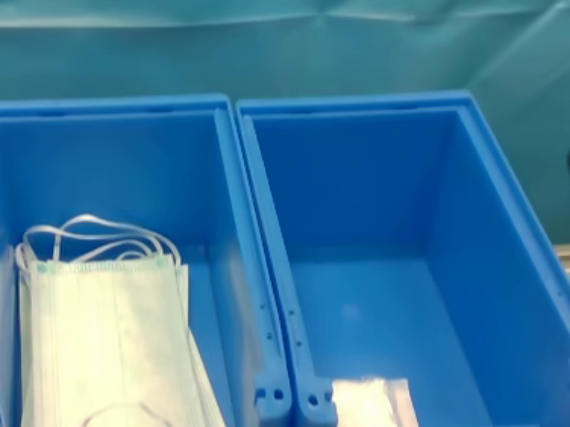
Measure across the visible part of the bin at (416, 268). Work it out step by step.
Physical size ≈ 15.0 cm
Edge pixels: (281, 313), (569, 282)
Size in pixels = √((569 − 281)² + (313 − 282)²) = 290 px
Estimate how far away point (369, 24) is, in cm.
72.5
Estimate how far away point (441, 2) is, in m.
0.720
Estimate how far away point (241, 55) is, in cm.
72.6
